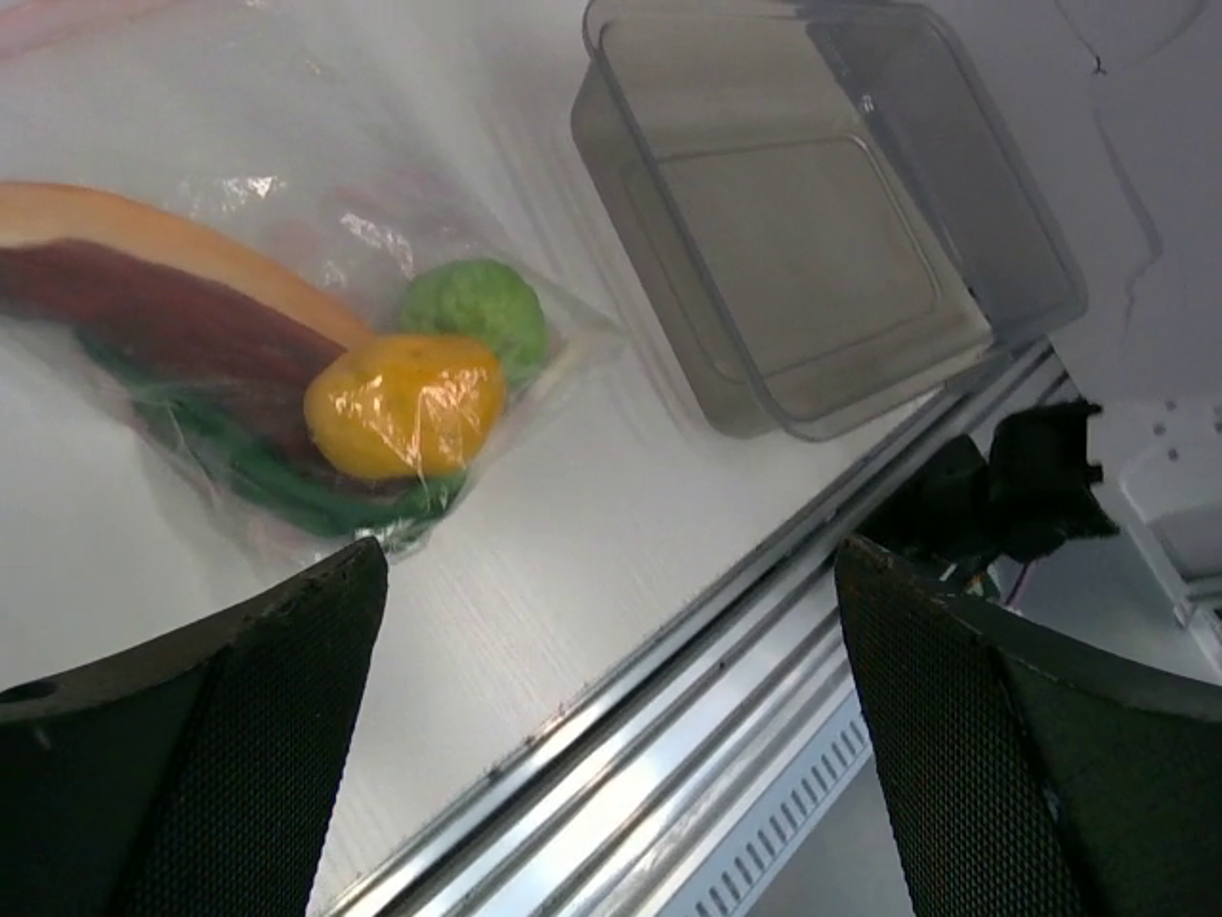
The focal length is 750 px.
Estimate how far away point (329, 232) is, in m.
0.415
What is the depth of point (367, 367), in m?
0.321
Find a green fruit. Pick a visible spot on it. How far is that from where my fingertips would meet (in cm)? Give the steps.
Where the fingertips would meet: at (608, 553), depth ≈ 14.9 cm
Green fruit: at (478, 297), depth ≈ 37.4 cm
Ahead = object depth − fingertip depth = 37.4 − 14.9 = 22.5 cm
Right of the fingertips ≈ -6.8 cm
Down from the fingertips ≈ -10.1 cm
Total distance = √(ahead² + right² + down²) = √(22.5² + (-6.8)² + (-10.1)²) = 25.6 cm
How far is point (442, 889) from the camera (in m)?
0.348
